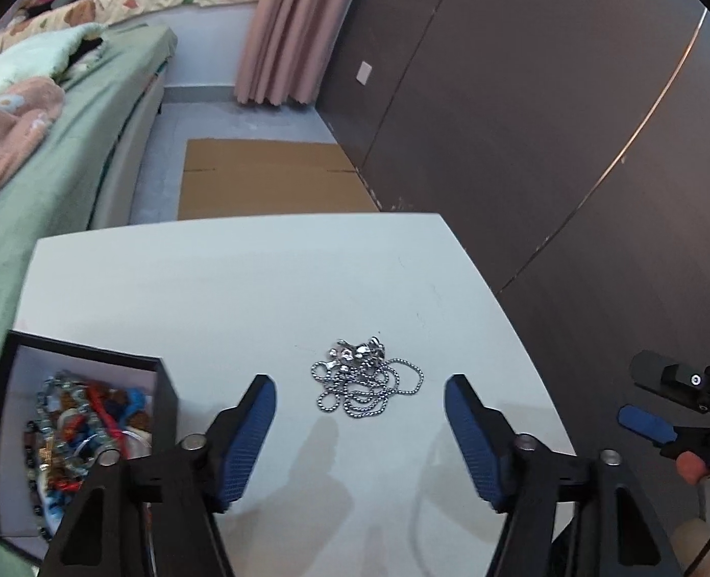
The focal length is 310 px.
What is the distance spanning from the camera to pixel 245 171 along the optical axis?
1018 mm

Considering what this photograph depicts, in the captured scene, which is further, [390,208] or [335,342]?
[390,208]

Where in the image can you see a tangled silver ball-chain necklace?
(367, 380)

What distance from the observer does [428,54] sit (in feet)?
2.512

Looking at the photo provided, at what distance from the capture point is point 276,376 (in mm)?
195

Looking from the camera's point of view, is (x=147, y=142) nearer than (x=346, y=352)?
No

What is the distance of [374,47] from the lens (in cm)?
99.3

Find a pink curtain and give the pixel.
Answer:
[295, 24]

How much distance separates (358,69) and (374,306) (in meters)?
1.280

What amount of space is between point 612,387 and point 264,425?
643mm

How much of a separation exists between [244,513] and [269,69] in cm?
156.7

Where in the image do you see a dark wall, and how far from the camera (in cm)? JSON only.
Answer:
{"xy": [535, 121], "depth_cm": 53.3}

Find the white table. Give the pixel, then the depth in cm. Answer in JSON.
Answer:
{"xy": [254, 289], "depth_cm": 22.8}

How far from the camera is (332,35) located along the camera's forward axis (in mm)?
1141

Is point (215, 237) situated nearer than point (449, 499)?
No

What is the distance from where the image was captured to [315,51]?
1185 millimetres

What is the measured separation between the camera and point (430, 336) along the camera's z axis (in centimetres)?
25.4

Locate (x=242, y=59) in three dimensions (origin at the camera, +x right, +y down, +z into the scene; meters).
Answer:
(-0.513, -1.047, 1.088)

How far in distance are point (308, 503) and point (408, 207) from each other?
920 millimetres

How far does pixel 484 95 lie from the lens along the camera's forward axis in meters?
0.636

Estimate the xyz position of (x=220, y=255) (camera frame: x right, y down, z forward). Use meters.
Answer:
(-0.108, -0.027, 0.235)

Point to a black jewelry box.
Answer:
(75, 432)
